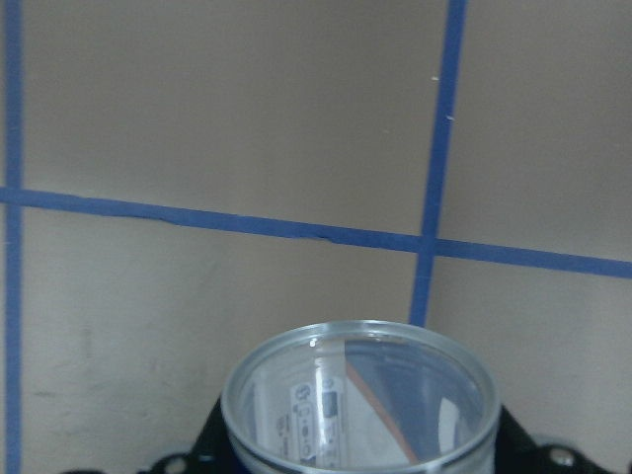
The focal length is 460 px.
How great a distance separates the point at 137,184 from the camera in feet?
0.841

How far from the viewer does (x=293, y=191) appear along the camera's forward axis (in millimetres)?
257

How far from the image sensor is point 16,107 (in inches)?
9.87

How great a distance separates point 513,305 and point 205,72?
218mm

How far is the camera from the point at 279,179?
0.256 meters

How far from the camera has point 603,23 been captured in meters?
0.245

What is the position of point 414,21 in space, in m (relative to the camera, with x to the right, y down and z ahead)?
(0.052, -0.117, 0.245)

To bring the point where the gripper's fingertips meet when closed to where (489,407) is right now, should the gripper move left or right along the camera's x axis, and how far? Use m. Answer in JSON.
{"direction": "right", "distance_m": 0.036}

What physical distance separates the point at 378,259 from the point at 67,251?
0.583ft

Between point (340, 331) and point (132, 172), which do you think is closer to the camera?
point (340, 331)

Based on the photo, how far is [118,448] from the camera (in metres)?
0.279

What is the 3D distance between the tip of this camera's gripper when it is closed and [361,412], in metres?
0.010

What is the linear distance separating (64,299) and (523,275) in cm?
26.6

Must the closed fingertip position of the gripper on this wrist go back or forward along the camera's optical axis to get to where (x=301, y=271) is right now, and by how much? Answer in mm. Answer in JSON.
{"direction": "forward", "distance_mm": 103}

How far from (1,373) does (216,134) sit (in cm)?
19.2

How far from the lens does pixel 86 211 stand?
0.848 ft

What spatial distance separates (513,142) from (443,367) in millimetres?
146

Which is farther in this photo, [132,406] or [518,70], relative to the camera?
[132,406]

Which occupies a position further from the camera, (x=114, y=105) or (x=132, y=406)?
(x=132, y=406)

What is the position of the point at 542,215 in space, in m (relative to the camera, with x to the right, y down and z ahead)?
(0.128, -0.013, 0.260)

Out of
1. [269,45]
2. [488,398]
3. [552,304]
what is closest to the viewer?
[488,398]

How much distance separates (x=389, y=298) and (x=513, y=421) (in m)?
0.148

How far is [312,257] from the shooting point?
263 mm

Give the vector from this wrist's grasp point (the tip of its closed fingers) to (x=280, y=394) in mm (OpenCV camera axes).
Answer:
(-25, -1, 7)

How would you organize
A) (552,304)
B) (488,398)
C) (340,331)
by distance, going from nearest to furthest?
(488,398) → (340,331) → (552,304)

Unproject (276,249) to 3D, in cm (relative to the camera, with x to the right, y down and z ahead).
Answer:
(-2.3, 0.6, 26.2)

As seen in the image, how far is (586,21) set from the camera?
0.805ft
